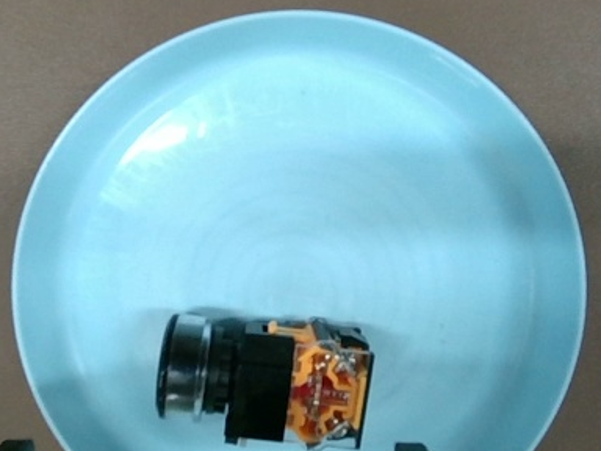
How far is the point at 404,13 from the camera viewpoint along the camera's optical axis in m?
0.207

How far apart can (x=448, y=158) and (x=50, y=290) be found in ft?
0.465

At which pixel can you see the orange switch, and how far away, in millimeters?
[271, 384], 187 millimeters

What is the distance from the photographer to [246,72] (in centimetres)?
20.1

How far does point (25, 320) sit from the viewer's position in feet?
0.641

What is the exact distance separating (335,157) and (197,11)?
6.8 cm

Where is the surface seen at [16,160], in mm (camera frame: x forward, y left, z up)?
(209, 101, 23)

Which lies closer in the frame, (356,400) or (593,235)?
(356,400)

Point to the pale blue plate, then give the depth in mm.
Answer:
(295,68), 201 mm

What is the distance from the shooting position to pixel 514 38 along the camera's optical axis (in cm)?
20.9

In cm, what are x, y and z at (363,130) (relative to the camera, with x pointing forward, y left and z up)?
(20.6, -2.1, 3.1)

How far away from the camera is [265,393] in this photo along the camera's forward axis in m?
0.187

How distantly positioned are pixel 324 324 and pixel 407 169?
6.0cm

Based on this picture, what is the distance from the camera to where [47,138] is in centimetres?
20.8

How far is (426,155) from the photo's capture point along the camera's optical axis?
0.207 metres

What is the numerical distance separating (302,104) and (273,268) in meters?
0.057

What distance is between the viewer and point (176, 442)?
0.708 ft
